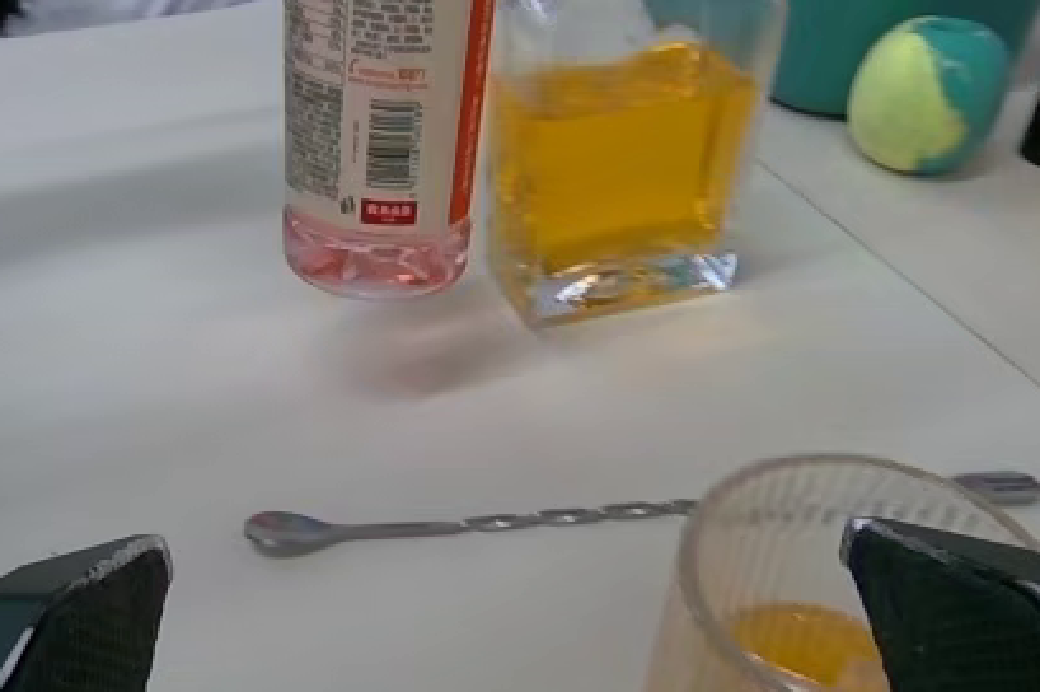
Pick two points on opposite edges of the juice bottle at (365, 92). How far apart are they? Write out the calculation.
Physical size ≈ 6.2 cm
Opposite edges: (286, 92), (484, 92)
Size in the image = 484 - 286 = 198 px
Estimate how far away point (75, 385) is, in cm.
36.9
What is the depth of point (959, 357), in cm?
37.5
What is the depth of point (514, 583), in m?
0.30
